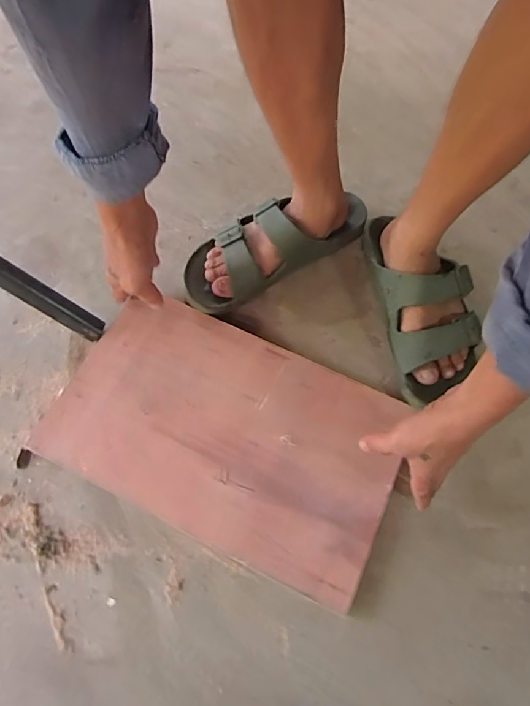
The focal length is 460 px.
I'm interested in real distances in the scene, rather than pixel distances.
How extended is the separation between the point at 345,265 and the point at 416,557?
39.8 centimetres

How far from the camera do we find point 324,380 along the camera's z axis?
22.46 inches

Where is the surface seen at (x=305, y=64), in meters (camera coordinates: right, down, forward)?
(0.035, -0.252, 0.399)

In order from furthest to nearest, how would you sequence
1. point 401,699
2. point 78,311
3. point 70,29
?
1. point 78,311
2. point 401,699
3. point 70,29

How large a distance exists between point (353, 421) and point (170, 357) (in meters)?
0.240

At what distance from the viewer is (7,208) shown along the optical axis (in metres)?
0.695

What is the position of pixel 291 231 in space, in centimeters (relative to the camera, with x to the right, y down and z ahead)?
(3.4, -16.0, 60.1)

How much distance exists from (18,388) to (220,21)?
0.819m

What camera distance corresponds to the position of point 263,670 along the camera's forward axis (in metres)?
0.455

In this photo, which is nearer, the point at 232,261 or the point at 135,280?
the point at 135,280

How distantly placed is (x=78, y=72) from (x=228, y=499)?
0.409 metres

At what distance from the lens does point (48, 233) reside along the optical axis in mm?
685

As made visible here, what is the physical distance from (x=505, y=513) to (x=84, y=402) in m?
0.509

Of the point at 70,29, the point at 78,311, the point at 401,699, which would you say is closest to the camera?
the point at 70,29

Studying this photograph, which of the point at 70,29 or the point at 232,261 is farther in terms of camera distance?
the point at 232,261

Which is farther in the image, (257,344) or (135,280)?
(257,344)

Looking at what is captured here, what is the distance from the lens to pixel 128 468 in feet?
1.683

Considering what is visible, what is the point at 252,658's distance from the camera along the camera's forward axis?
0.460 metres

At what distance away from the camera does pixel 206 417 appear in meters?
0.541

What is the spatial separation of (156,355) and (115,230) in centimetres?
18.3

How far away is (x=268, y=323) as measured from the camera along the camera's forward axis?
62.1cm

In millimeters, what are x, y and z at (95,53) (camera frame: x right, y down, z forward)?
(-107, -189, 289)

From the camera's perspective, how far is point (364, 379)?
592 mm
